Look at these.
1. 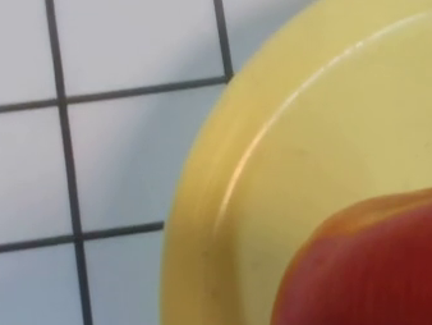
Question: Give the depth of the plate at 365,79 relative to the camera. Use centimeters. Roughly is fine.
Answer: roughly 22 cm

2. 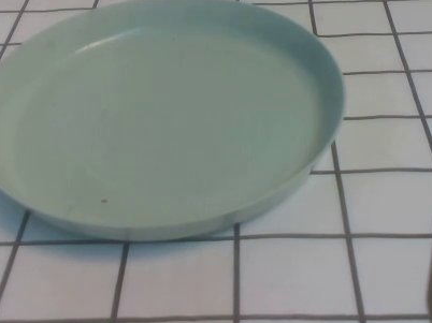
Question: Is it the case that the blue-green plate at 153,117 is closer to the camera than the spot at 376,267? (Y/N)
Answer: N

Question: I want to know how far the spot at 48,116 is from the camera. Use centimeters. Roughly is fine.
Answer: roughly 36 cm

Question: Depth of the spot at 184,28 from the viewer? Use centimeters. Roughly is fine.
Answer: roughly 40 cm

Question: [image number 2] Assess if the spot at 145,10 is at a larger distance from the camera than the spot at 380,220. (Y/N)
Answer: Y

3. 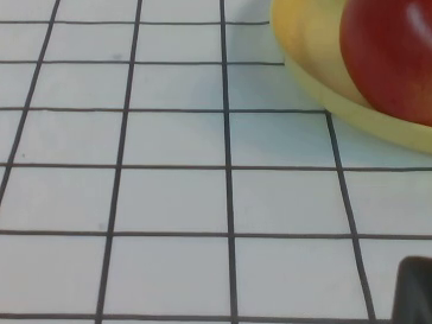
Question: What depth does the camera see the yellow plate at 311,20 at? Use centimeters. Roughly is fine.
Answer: roughly 39 cm

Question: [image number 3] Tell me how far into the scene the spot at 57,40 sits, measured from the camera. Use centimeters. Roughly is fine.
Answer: roughly 38 cm

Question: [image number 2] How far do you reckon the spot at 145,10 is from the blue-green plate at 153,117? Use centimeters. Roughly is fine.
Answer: roughly 9 cm

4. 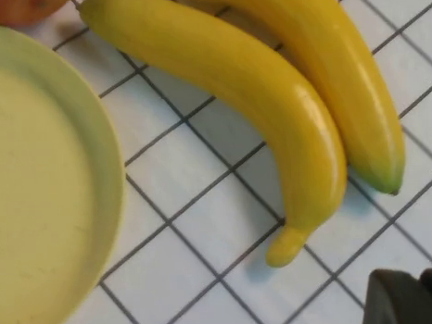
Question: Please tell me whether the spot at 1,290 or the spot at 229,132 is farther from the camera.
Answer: the spot at 229,132

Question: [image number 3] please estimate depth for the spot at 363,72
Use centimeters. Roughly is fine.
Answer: roughly 31 cm

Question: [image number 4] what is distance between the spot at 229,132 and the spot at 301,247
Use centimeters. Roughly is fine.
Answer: roughly 8 cm

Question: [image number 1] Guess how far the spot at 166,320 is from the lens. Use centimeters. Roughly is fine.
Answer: roughly 19 cm

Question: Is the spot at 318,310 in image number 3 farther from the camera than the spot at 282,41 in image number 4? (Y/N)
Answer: N

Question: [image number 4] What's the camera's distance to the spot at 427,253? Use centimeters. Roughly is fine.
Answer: roughly 30 cm

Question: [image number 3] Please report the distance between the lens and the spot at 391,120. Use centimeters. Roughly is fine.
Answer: roughly 30 cm

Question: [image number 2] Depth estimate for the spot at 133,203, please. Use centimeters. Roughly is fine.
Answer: roughly 31 cm

